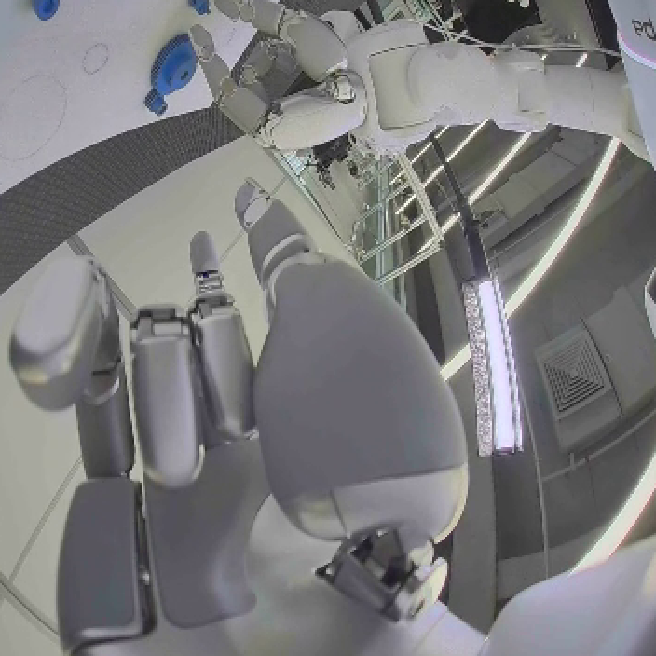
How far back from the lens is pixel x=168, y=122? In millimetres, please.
~251 millimetres.
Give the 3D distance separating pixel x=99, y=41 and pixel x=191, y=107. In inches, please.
~8.8 inches.
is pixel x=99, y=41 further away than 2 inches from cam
Yep.
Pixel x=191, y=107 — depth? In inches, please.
~10.7 inches.
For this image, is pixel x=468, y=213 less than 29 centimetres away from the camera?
Nope.
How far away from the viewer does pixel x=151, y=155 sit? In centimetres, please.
~27.6 centimetres.
